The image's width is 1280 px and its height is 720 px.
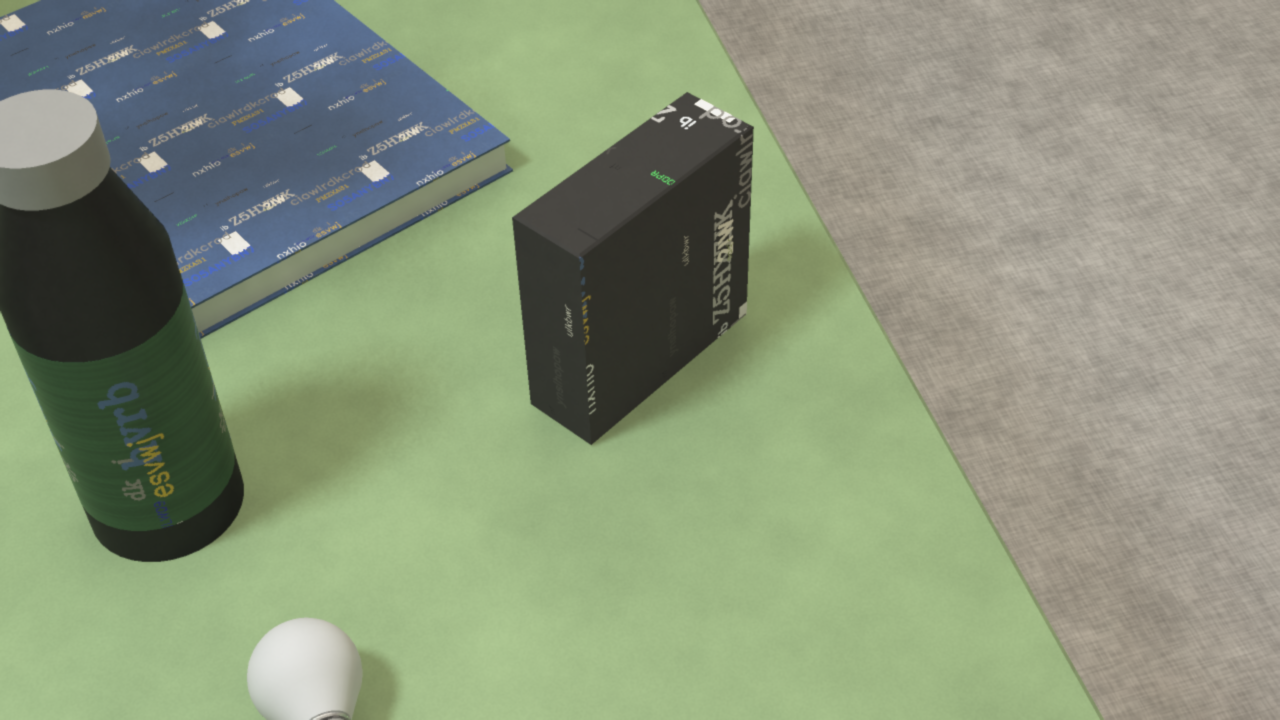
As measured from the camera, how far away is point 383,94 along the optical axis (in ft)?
2.00

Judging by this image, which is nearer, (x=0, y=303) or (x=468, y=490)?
(x=0, y=303)

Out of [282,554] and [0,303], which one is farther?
[282,554]

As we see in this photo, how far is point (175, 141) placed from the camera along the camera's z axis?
593mm

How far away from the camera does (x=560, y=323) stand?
48.0 centimetres

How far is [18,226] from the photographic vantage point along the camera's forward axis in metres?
0.40

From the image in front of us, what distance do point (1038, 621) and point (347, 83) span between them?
0.32 meters

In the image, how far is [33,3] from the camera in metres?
0.66

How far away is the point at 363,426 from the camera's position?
0.52 m

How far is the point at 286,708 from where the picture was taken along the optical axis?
0.42 m

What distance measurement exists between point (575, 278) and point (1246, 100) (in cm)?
151.9

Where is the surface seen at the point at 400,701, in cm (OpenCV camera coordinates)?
(-6.5, 9.3, 44.9)

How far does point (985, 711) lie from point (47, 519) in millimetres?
278

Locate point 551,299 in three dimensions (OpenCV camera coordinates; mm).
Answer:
(-25, -17, 476)

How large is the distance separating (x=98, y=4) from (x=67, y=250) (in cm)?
28.4

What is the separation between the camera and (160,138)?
0.59 m

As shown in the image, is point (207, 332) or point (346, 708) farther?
point (207, 332)
